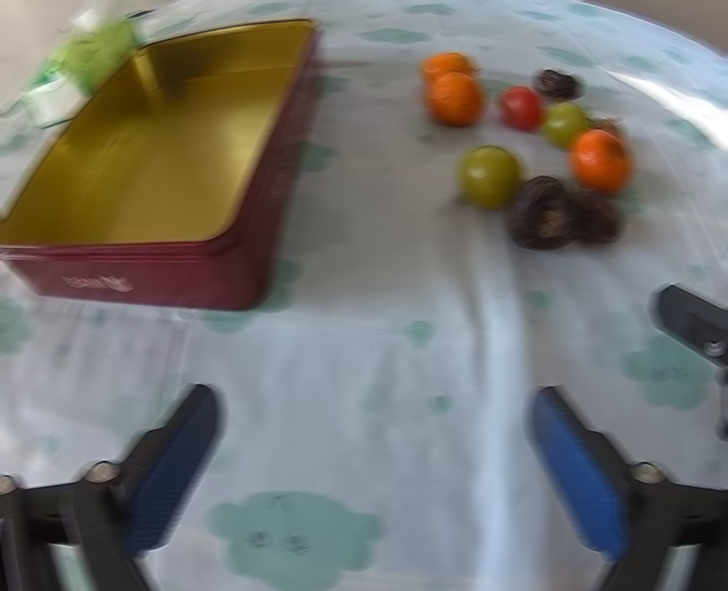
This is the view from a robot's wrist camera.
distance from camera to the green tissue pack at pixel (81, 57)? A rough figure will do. Approximately 28 cm.
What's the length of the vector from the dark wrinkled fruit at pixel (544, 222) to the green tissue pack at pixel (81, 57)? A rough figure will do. ~45 cm
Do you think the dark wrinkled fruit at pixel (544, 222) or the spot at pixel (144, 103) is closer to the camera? It looks like the dark wrinkled fruit at pixel (544, 222) is nearer.
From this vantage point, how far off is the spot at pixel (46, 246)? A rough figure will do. It's about 16 cm away.
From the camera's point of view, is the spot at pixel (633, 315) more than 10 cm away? yes
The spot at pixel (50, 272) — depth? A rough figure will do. About 17 cm from the camera.
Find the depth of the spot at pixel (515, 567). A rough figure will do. 12 cm from the camera.
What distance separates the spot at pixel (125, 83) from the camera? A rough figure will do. Somewhere near 27 cm.
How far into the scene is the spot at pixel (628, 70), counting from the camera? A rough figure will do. Roughly 32 cm.
